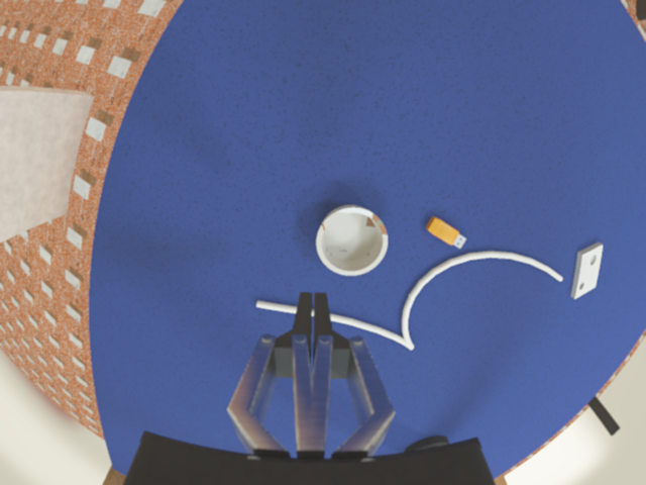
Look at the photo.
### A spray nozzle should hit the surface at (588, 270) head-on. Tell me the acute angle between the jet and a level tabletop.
89 degrees

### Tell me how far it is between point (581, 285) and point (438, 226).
11 inches

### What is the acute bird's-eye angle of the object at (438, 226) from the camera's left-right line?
27 degrees

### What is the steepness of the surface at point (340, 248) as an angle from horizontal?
0 degrees

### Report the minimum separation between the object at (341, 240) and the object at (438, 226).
2 inches

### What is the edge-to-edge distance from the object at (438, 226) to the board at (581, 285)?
8 inches

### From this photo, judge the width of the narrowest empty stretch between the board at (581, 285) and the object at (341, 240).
12 inches

